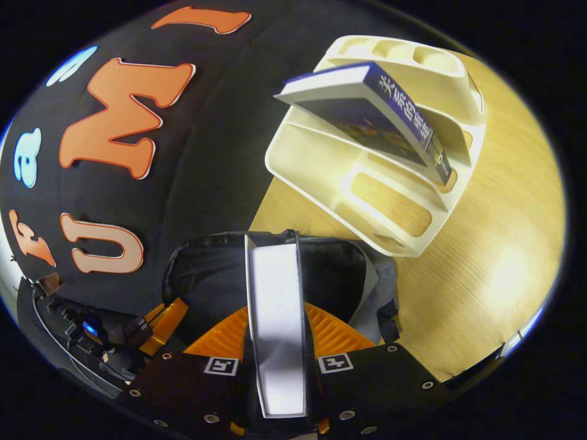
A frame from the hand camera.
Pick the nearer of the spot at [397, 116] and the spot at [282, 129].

The spot at [397, 116].

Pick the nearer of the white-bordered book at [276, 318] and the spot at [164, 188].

The white-bordered book at [276, 318].

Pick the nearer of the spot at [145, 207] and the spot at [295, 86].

The spot at [295, 86].

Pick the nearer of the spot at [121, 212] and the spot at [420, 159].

The spot at [420, 159].

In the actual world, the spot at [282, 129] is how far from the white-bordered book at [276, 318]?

Around 0.275 meters.

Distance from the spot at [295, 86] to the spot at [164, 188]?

Around 0.459 meters.

